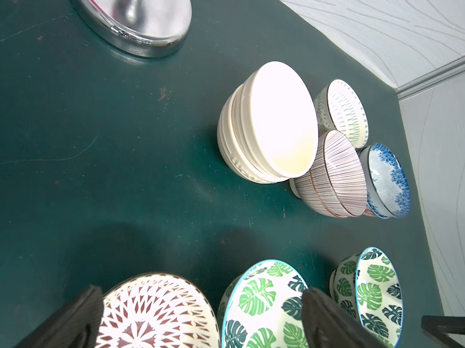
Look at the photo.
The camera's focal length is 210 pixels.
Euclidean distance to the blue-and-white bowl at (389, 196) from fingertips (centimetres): 42
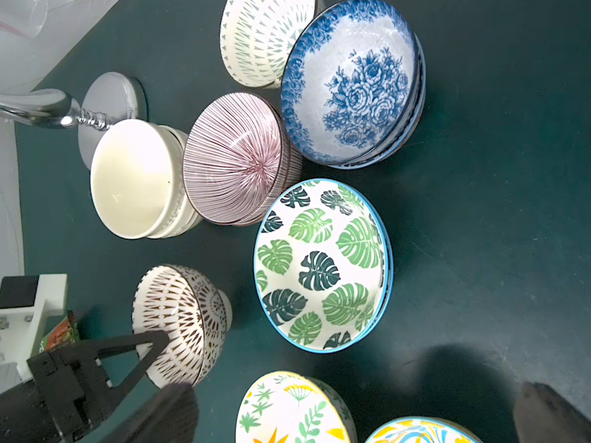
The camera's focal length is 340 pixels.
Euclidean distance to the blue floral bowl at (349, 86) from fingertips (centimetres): 26
